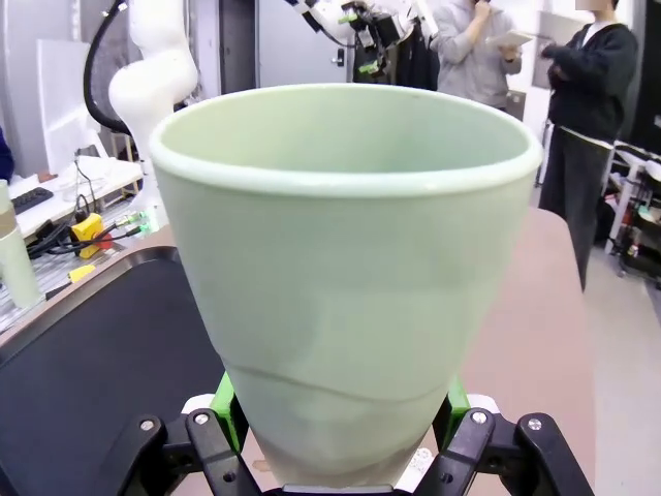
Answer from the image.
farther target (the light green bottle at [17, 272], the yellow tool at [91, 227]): the yellow tool
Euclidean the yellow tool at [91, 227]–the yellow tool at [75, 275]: 0.148 m
